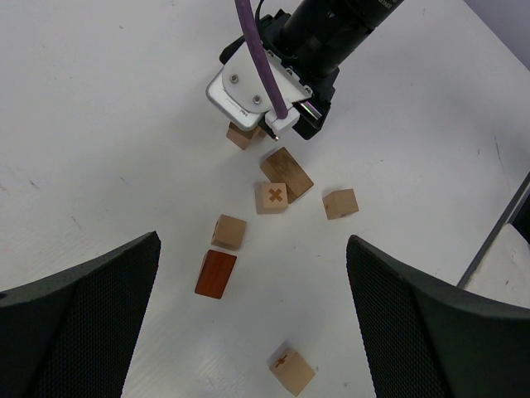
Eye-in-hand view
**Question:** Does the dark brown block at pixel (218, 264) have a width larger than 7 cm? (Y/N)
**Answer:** N

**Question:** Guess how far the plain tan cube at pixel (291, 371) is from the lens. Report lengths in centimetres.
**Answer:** 32.4 cm

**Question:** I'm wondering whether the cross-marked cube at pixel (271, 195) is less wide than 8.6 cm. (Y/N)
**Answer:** Y

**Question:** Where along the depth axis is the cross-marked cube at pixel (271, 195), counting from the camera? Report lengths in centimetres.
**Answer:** 37.0 cm

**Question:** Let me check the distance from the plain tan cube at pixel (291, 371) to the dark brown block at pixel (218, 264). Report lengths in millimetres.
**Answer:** 130 mm

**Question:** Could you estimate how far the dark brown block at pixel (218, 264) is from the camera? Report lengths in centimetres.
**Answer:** 33.4 cm

